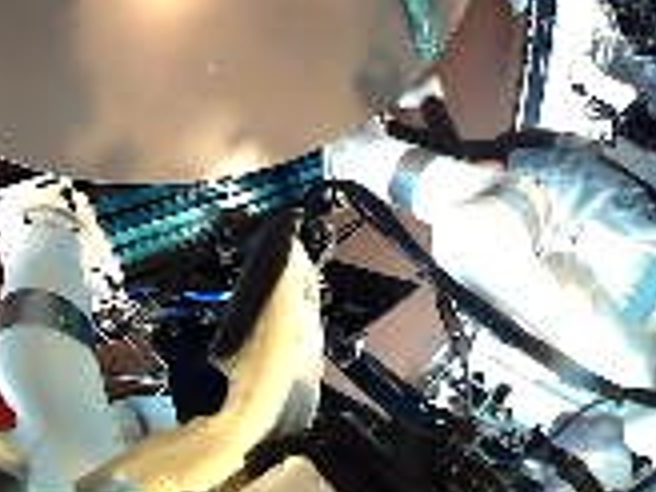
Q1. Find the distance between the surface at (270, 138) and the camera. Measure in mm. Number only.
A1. 307

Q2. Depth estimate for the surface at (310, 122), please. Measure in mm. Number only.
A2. 323

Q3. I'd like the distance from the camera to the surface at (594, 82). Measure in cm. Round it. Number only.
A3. 14

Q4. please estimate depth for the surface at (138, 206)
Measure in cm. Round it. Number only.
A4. 34

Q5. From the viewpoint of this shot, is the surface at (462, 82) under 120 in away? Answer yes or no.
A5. Yes

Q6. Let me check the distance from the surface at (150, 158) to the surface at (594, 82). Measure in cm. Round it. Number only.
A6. 37

